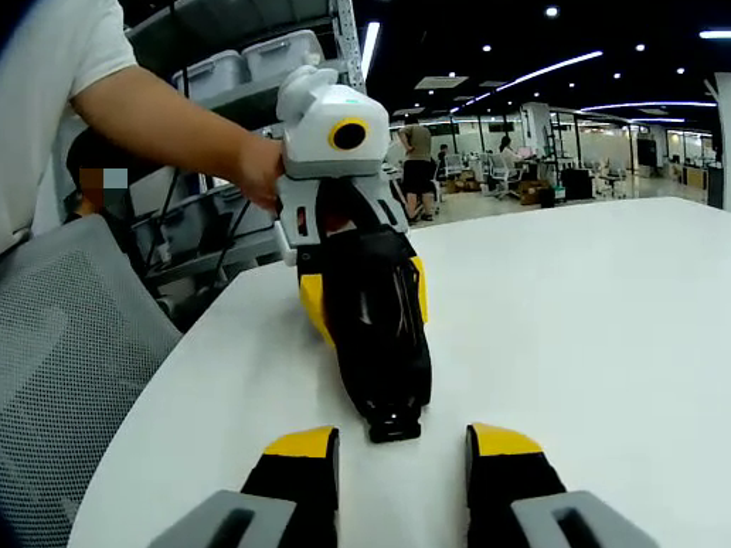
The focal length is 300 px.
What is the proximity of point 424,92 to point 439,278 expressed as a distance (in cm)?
591.2

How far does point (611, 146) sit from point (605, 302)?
20.138 ft

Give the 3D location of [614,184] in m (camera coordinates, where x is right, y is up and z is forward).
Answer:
(4.022, 1.562, 3.525)

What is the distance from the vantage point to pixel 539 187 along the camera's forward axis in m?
3.772

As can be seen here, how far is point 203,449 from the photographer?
0.133 meters

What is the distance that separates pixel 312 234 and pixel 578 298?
0.209 metres

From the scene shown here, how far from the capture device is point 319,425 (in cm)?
14.3

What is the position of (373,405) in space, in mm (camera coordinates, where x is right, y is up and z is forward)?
(2, -61, 130)

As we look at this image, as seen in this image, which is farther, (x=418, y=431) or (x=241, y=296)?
(x=241, y=296)

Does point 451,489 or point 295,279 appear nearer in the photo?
point 451,489

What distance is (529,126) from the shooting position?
452.0 cm

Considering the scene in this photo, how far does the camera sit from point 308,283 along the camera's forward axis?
185 mm

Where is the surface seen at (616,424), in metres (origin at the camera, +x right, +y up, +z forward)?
(0.112, -0.068, 0.087)

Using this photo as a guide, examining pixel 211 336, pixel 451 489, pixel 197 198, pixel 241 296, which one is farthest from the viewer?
pixel 197 198

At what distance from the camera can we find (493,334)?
183mm

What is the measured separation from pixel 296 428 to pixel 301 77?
22.8 cm

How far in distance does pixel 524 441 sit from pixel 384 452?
2.63 inches

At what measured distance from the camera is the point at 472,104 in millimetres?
4940

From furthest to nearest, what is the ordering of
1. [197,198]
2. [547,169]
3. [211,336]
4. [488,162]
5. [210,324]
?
[488,162], [547,169], [197,198], [210,324], [211,336]

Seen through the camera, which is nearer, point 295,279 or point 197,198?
point 295,279

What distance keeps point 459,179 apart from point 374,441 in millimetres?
5630

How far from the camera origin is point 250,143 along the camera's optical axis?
10.03 inches

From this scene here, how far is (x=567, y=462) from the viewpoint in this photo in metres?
0.083
